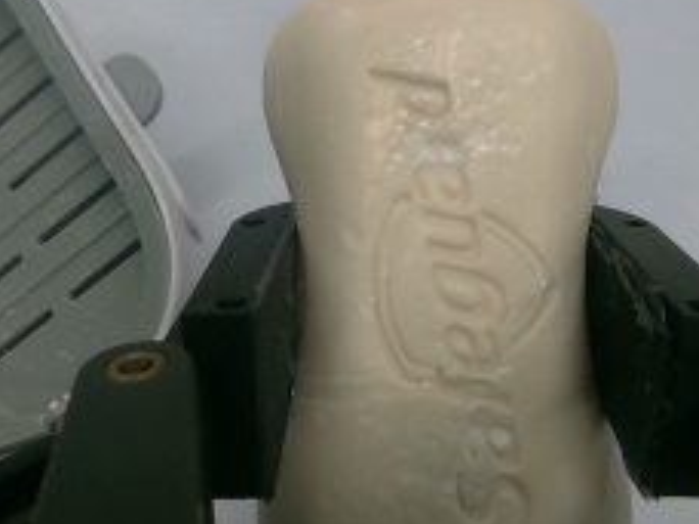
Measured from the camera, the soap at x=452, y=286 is 0.075 m away.
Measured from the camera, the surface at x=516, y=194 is 0.075 m away.
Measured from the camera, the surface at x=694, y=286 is 0.072 m away.
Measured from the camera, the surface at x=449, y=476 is 0.073 m away.
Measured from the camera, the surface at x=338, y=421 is 0.076 m away.
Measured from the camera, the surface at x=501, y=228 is 0.075 m away.
